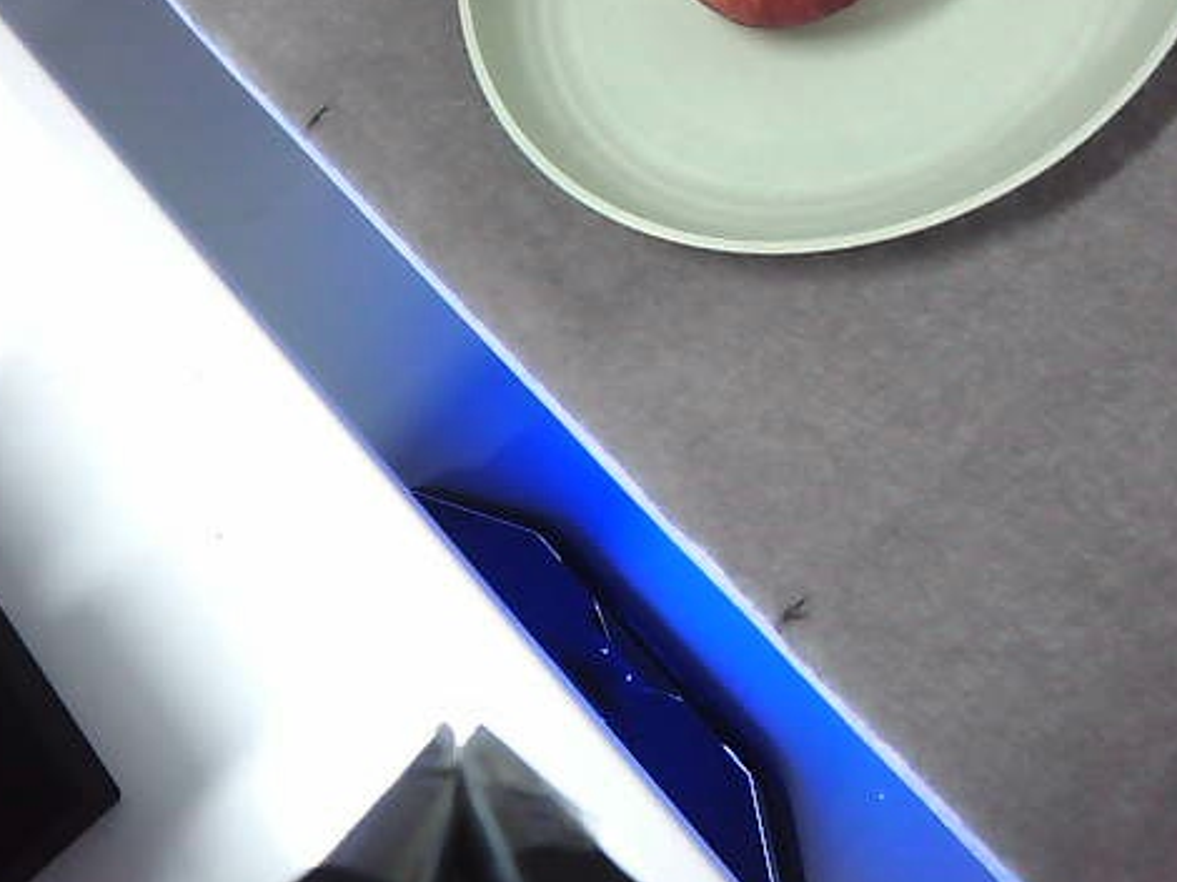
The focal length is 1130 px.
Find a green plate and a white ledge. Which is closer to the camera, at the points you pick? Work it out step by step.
Green plate: pixel (845, 121), depth ≈ 31.8 cm
White ledge: pixel (18, 522), depth ≈ 38.0 cm
Comparison: 31.8 < 38.0
Closer to the camera: green plate
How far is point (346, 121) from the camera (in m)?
0.368
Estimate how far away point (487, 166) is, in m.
0.351
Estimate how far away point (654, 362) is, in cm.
32.6
